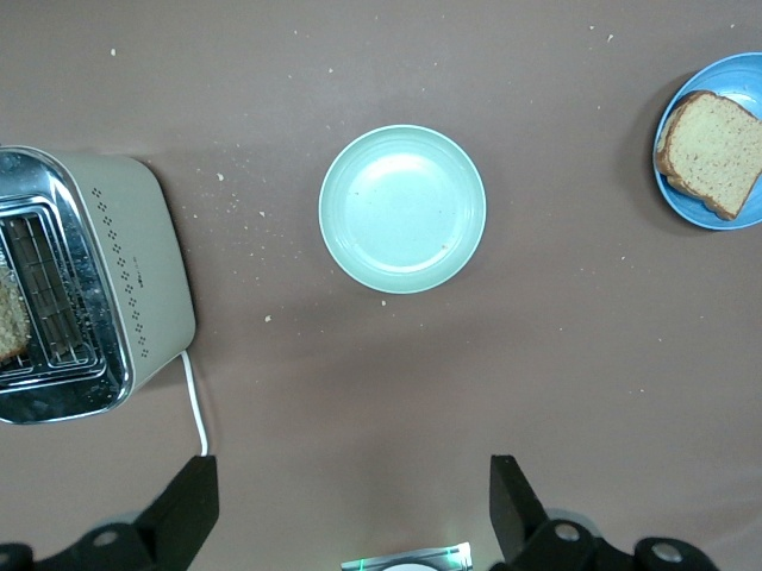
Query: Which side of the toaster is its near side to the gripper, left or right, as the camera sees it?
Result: Right
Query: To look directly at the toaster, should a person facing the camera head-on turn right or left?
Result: Right
